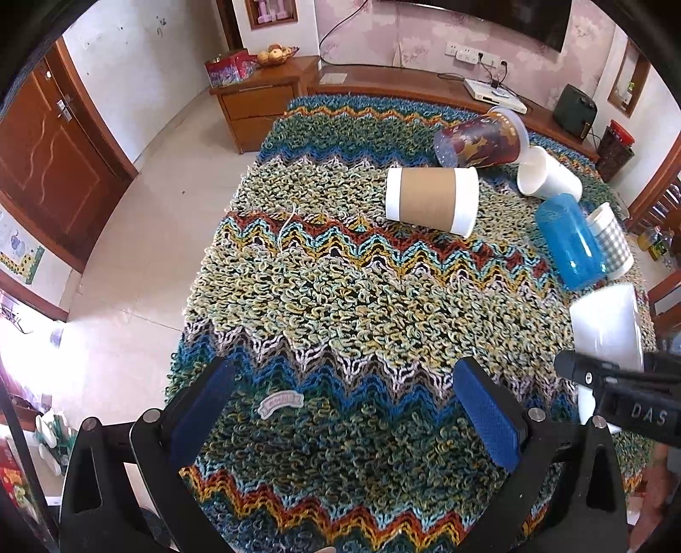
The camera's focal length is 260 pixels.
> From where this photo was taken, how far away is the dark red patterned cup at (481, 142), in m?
0.247 m
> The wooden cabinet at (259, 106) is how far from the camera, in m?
1.043 m
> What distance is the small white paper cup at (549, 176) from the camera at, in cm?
22.4 cm
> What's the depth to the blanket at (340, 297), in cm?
23.5 cm
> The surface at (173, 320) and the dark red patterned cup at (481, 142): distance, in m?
1.182 m
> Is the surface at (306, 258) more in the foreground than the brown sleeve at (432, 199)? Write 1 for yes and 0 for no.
0
